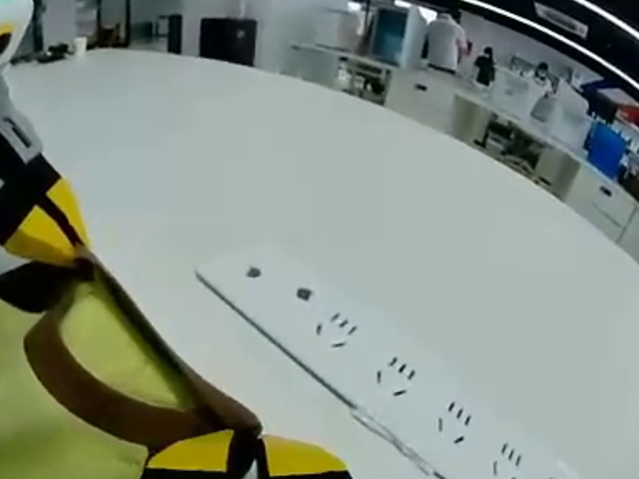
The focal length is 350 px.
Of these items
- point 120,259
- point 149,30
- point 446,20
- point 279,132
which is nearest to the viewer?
point 120,259

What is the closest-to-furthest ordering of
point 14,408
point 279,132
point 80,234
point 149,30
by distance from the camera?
point 14,408
point 80,234
point 279,132
point 149,30

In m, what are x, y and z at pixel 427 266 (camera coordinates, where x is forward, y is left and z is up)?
(0.267, -0.085, -0.019)

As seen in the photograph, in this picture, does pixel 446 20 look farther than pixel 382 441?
Yes

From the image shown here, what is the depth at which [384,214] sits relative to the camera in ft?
1.04

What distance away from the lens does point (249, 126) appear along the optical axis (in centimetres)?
44.7

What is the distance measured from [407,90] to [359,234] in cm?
185.7

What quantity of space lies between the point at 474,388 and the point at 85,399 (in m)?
0.20

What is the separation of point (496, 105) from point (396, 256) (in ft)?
6.04

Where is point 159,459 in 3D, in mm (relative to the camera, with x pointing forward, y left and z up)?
(72, 40, -58)

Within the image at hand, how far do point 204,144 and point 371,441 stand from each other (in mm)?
341

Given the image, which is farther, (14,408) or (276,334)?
(276,334)

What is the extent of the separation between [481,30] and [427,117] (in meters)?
4.39

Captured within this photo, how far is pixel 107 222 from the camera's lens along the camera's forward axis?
0.23 metres

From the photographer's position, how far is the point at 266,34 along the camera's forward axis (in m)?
2.24

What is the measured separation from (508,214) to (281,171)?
0.932 feet

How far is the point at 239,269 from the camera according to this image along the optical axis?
218 millimetres

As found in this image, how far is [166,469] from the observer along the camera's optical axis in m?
0.07

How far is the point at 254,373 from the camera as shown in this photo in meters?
0.16

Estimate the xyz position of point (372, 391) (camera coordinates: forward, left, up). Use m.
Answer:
(0.166, -0.029, -0.075)

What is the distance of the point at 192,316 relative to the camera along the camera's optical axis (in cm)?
18.0

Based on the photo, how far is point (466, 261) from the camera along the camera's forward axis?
0.29m

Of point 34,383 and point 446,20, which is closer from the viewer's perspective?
point 34,383
